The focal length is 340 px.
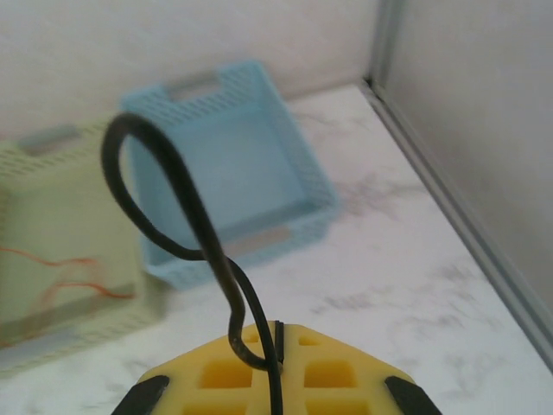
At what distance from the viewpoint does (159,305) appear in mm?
377

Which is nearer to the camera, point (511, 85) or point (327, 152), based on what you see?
point (511, 85)

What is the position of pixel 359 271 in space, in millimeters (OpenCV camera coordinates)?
(97, 72, 402)

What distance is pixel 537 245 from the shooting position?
0.378 m

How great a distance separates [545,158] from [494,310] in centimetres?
16.8

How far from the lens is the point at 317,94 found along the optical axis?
599 millimetres

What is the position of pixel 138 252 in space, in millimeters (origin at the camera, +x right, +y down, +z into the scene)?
(-140, 42, 344)

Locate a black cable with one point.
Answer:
[168, 203]

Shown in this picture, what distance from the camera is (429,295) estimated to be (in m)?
0.381

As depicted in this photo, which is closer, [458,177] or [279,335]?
[279,335]

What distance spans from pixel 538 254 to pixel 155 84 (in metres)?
0.547

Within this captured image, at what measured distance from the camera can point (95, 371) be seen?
363mm

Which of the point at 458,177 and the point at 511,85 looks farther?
the point at 458,177

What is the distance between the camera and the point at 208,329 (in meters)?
0.378

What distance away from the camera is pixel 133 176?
0.397 metres

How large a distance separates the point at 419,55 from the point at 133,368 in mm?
558

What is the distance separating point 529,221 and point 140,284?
0.427 metres

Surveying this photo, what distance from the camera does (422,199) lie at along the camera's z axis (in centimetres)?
44.9
